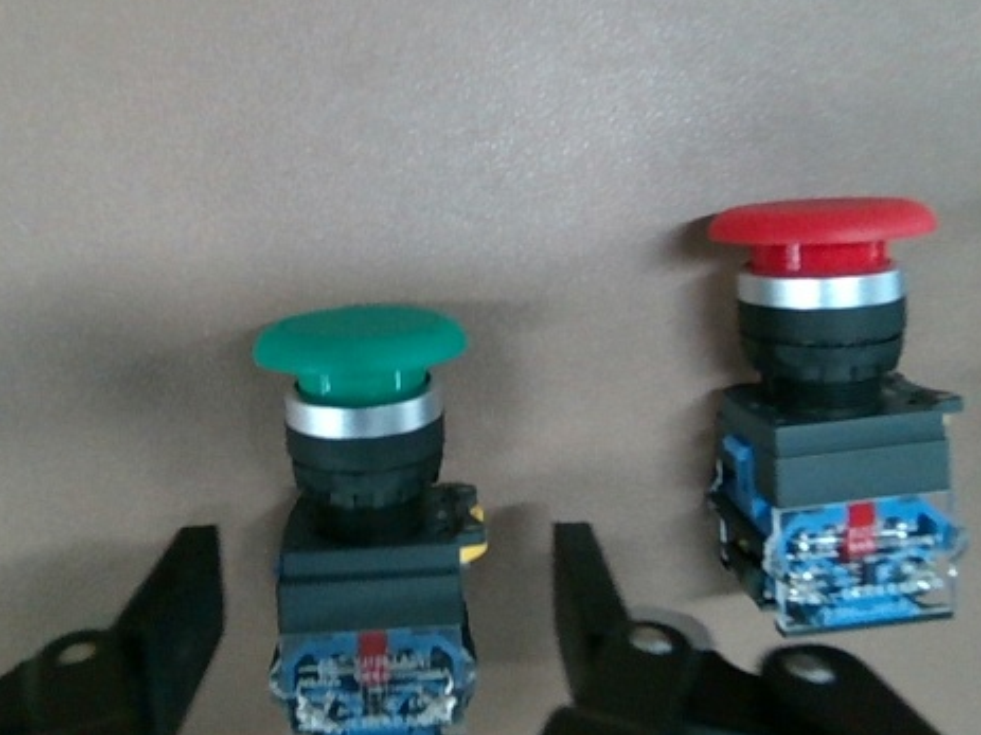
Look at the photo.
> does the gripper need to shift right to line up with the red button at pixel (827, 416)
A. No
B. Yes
B
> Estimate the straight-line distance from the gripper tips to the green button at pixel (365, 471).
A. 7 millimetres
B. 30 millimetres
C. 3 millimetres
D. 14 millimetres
B
